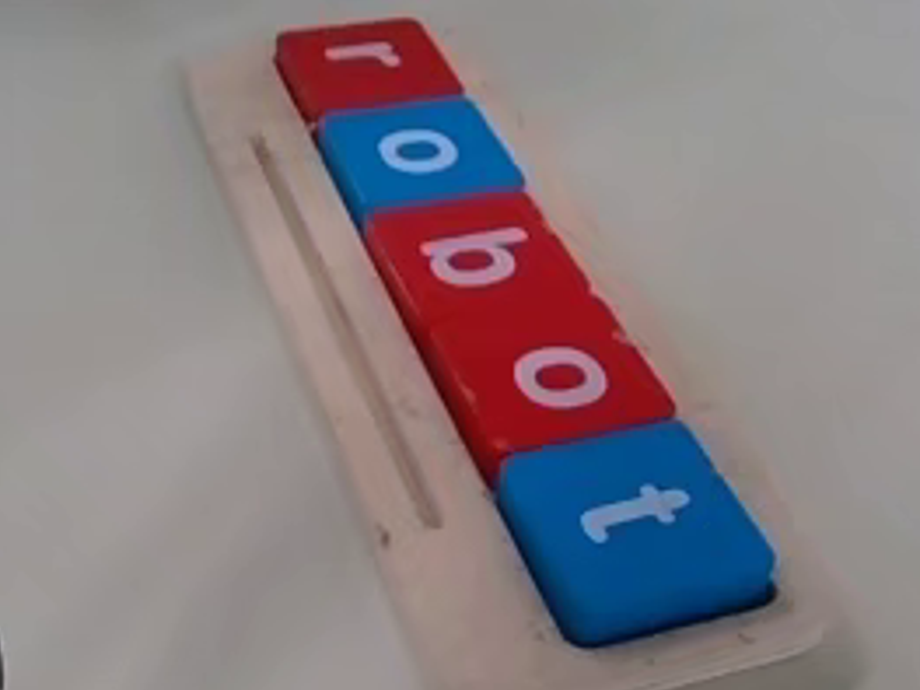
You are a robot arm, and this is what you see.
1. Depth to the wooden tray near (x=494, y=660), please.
Estimated at 19.0 centimeters.
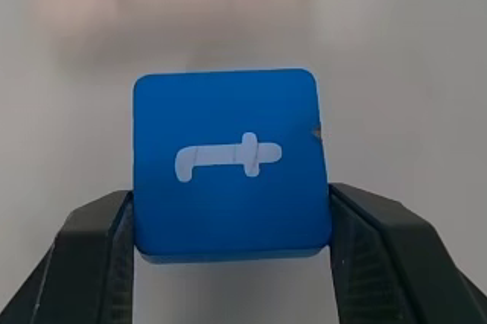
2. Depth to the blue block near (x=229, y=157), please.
Estimated at 9.6 centimeters.
